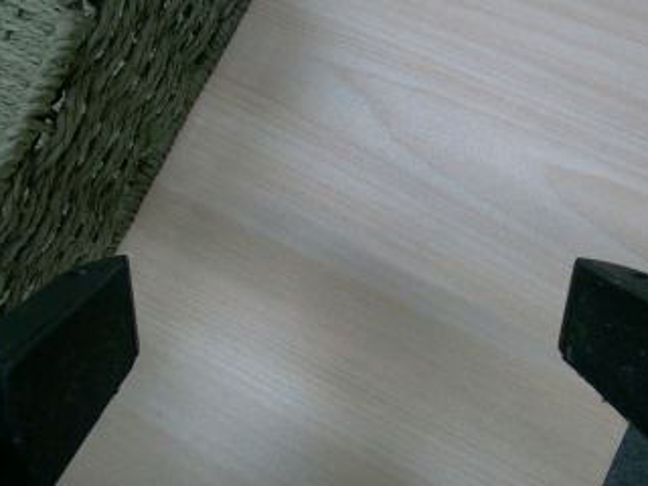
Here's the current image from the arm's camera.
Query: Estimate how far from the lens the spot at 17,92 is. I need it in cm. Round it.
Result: 17 centimetres
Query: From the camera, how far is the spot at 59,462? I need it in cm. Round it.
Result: 6 centimetres
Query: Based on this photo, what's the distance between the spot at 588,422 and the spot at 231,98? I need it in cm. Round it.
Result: 17 centimetres
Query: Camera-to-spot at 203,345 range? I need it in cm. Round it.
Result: 16 centimetres
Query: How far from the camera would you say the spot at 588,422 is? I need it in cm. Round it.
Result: 15 centimetres
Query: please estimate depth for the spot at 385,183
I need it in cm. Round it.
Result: 16 centimetres
